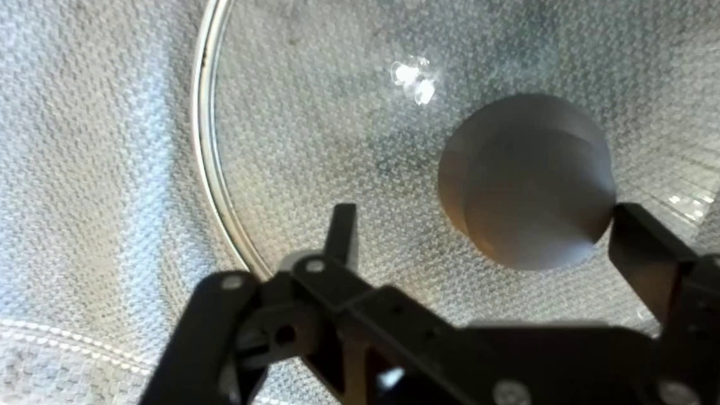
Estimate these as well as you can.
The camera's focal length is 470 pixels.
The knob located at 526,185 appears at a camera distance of 14.9 cm.
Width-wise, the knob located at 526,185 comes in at 6.0 cm.
